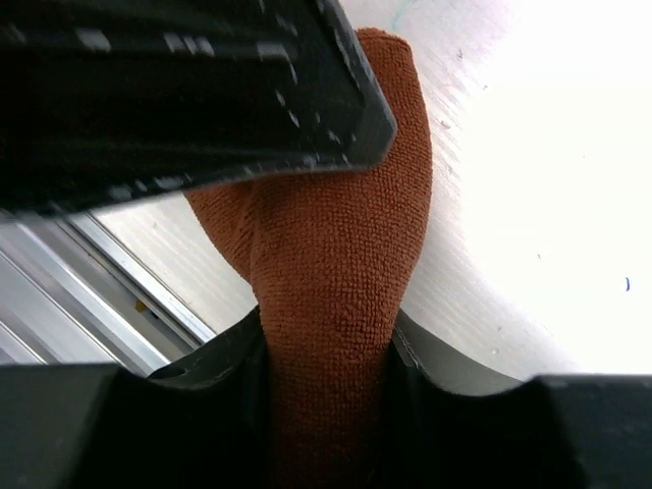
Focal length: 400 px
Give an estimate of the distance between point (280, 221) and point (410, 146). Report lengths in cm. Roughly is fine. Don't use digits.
Four centimetres.
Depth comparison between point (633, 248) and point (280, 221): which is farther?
Point (633, 248).
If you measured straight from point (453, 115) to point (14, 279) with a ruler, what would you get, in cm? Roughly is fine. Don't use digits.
Twenty-one centimetres.
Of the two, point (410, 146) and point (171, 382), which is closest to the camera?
Point (171, 382).
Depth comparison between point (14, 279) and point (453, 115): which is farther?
Point (14, 279).
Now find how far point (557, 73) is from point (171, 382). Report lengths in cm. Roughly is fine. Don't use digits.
Fifteen centimetres.
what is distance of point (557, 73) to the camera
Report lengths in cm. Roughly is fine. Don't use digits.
Thirteen centimetres.
